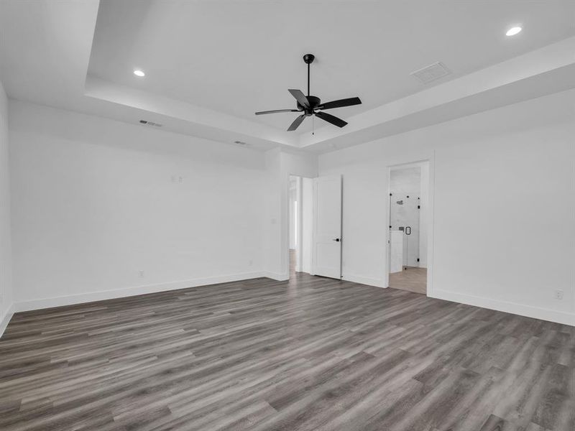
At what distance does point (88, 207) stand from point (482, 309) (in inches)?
255

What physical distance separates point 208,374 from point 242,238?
417cm

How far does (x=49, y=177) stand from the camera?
435 centimetres

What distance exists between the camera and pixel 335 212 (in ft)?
21.9

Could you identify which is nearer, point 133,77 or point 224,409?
point 224,409

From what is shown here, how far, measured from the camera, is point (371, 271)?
19.7 feet

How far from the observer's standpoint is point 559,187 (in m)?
3.79

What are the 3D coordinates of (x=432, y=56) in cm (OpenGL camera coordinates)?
(179, 196, -347)

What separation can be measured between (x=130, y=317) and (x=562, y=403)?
4.62 m

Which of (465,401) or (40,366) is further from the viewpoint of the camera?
(40,366)

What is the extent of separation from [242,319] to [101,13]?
3785 mm

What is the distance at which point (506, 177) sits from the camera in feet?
14.0

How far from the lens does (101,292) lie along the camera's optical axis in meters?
4.71

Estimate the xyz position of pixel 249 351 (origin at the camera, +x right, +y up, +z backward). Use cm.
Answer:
(-40, -141, -291)

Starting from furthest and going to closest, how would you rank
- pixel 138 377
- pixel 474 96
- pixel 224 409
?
pixel 474 96 > pixel 138 377 > pixel 224 409

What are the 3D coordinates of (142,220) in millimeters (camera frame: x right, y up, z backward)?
(-2665, -99, -5184)

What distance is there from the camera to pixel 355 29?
3000 millimetres

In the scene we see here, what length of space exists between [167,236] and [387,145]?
187 inches

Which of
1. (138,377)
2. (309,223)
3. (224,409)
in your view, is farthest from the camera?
(309,223)

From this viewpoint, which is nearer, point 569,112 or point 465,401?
point 465,401

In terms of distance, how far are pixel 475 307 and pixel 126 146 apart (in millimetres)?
6437

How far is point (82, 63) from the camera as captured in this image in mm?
3191

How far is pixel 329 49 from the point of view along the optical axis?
335 cm
